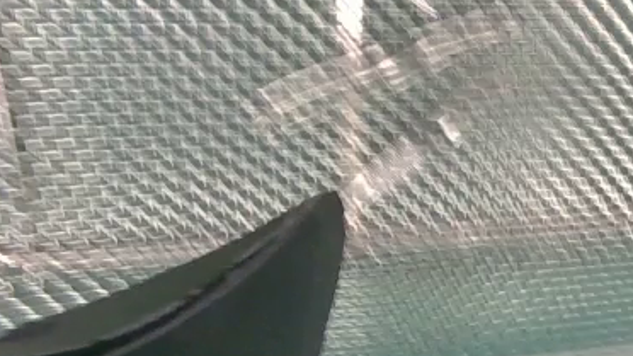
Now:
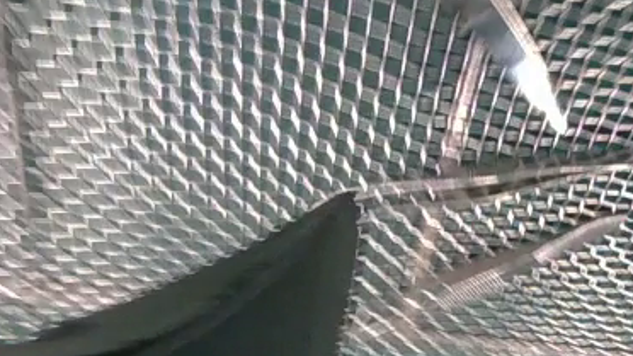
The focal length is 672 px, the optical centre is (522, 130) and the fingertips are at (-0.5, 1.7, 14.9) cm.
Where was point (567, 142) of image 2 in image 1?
[441, 22]
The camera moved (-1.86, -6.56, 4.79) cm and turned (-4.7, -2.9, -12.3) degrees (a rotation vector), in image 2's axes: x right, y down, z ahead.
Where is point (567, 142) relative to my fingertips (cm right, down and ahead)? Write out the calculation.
Match in image 1: (441, 22)
Lens distortion: small
With the camera's turn undone = (441, 22) rotated by (4.7, 2.9, 12.3) degrees = (505, -46)
Parallax in y = -46 − 142 = -188 px
Pixels from centre = -46 − 130 = -176 px
Depth = (focal length × move down − pixels from centre × move ahead) ÷ parallax = (672 × (-6.56) − (-176) × 4.79) ÷ (-188) = (-4408.32 − (-843.04)) ÷ (-188) = -3565.28 ÷ (-188) = 19.0 cm
Right of the camera = (x − centre x) × depth ÷ focal length = (567 − 522) × 19.0 ÷ 672 = 1.3 cm
Down from the camera = (y − centre y) × depth ÷ focal length = (142 − 130) × 19.0 ÷ 672 = 0.3 cm
From the fingertips = (right, down, depth) − fingertips = (1.3, 0.3, 19.0) − (-0.5, 1.7, 14.9) = (1.8, -1.4, 4.1) cm
Between the fingers? no
